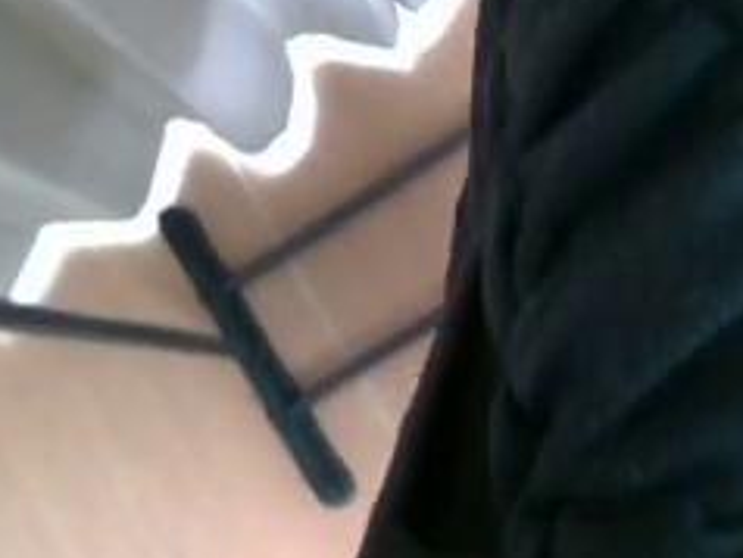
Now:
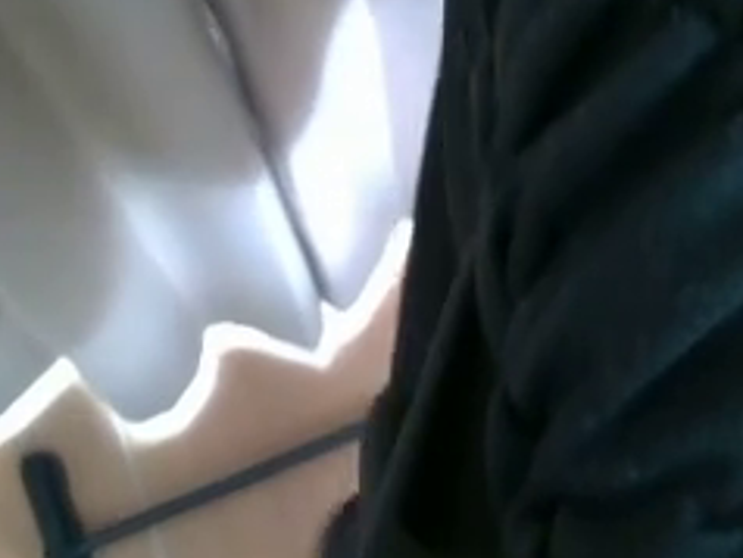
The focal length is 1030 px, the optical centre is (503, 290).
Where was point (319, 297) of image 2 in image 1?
out of view
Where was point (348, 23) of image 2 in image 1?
out of view
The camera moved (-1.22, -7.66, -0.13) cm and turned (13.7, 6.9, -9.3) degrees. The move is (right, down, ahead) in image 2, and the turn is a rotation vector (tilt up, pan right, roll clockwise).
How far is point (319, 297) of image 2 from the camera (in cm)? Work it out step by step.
Match in image 1: out of view, so can't triangulate
Depth by eye ~ 120.8 cm
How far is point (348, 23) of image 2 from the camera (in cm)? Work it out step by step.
Match in image 1: out of view, so can't triangulate
Depth by eye ~ 83.6 cm
